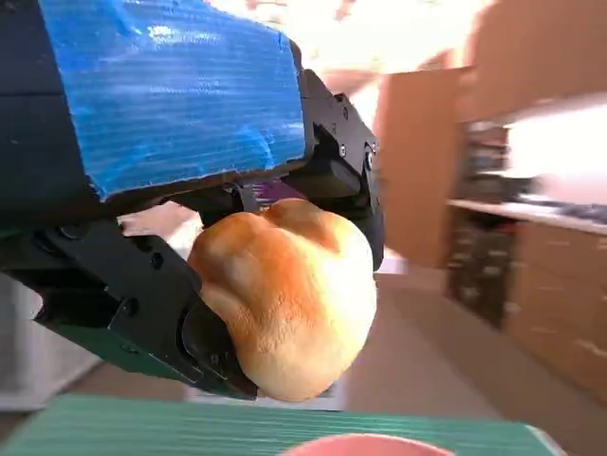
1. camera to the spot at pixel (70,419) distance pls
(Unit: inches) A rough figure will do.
16 inches
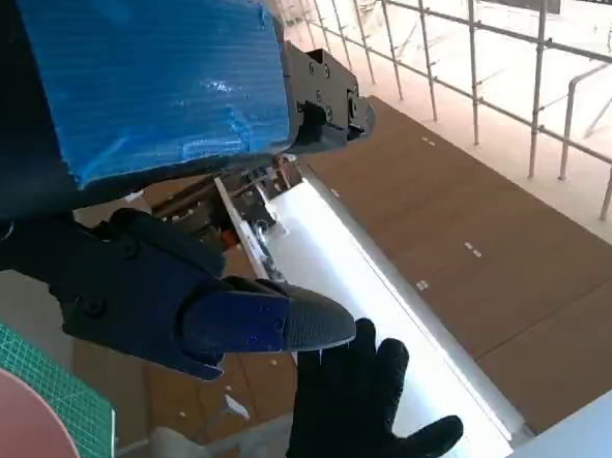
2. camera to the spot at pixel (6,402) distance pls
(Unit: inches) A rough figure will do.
11 inches
